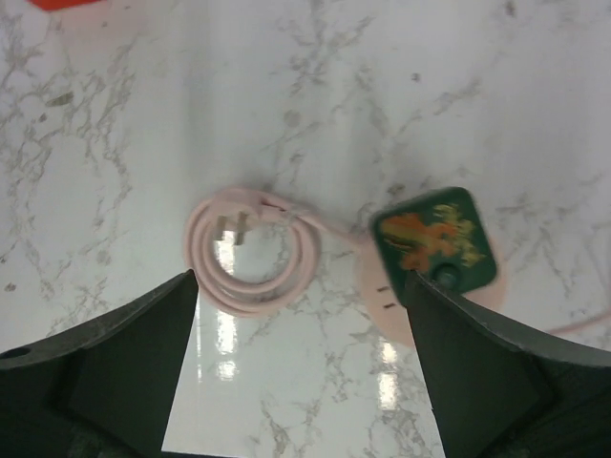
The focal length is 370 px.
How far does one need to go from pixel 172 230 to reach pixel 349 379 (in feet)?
0.615

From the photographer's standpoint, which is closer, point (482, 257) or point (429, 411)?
point (482, 257)

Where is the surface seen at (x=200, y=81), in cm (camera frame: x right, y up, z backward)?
(-8.1, 11.7, -29.2)

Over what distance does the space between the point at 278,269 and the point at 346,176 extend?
0.295 ft

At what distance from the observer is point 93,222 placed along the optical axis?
31.1 centimetres

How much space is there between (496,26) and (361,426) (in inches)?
12.69

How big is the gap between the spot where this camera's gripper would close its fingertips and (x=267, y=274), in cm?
15.3

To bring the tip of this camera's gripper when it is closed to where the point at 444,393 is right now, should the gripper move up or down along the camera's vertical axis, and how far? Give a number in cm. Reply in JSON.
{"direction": "down", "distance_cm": 2.8}

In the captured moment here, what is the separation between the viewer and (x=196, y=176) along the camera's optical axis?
0.980ft

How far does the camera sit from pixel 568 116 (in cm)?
26.7

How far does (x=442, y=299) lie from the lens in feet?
0.369

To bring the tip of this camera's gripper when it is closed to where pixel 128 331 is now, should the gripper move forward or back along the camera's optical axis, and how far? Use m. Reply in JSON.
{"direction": "back", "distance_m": 0.056}

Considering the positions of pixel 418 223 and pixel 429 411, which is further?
pixel 429 411

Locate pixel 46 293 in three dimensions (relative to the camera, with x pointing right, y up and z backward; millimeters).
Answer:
(-223, -55, -321)

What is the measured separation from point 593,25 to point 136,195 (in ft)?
1.192

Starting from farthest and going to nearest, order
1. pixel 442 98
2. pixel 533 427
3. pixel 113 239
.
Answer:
pixel 113 239
pixel 442 98
pixel 533 427

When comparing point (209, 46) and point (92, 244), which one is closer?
point (209, 46)

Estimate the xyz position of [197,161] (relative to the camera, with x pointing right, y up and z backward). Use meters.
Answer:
(-0.085, 0.054, -0.298)

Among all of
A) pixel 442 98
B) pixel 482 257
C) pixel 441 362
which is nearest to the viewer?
pixel 441 362

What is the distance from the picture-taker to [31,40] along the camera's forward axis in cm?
30.4

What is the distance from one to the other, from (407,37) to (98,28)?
0.244 m

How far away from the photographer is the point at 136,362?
0.319 ft

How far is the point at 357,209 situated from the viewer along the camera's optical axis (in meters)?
0.288

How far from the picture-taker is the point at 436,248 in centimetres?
19.7

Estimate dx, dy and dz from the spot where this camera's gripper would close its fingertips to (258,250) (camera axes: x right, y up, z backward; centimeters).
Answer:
(-3.4, 0.4, -14.9)

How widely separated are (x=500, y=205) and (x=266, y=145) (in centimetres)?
18.2

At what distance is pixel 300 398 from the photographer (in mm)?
304
